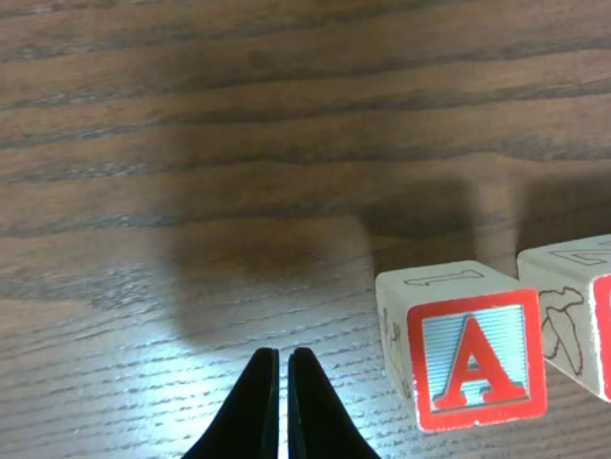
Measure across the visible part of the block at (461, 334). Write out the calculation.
True span ≈ 4.0 cm
Endpoints: (452, 263), (473, 423)
Span in the image = √((473 − 452)² + (423 − 263)²) = 161 px
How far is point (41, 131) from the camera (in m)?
0.119
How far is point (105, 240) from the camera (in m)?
0.123
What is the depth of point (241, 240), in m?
0.123
